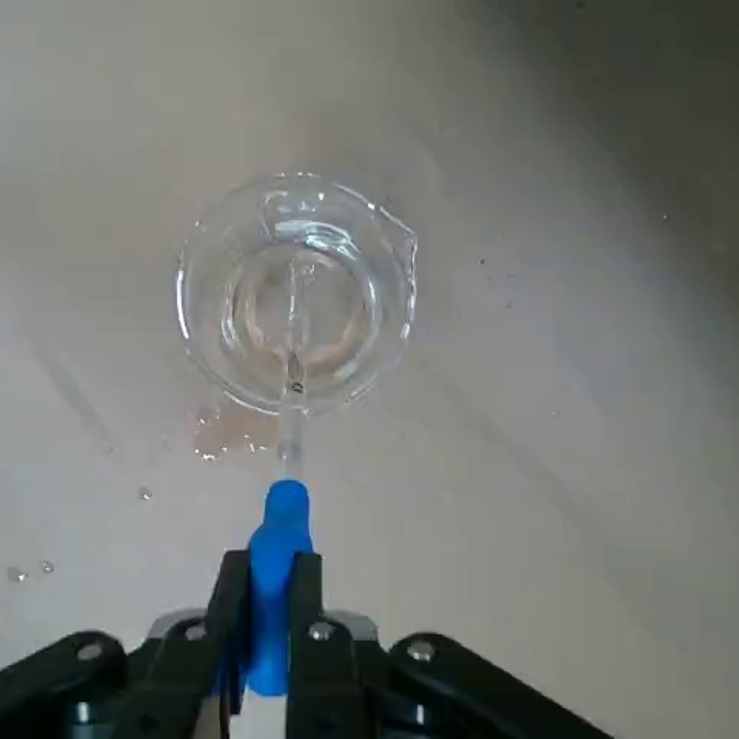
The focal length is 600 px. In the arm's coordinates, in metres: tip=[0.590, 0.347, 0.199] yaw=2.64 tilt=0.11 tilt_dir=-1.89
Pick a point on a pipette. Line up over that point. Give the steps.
Pipette: at (279, 533)
Going straight down, the gripper lands at: (301, 462)
Gap right in the image: about 0.002 m
Gap up in the image: about 0.013 m, ignoring height (the point only appears below the landing spot because of the viewpoint)
Image right, in the arm's axes = (cos(yaw), sin(yaw)) = (cos(2.64), sin(2.64)) = (-0.877, 0.481)
Image up, in the arm's axes = (-sin(yaw), cos(yaw)) = (-0.481, -0.877)
Move = gap right * image right + gap up * image up = 0.002 * (-0.877, 0.481) + 0.013 * (-0.481, -0.877) = (-0.008, -0.010) m
Target = tip + move = (0.590, 0.347) + (-0.008, -0.010) = (0.582, 0.337) m
Distance to move = sqrt((-0.008)^2 + (-0.010)^2) = 0.013 m
Lined up before moving (within 0.02 m)? 0.013 < 0.02, so yes
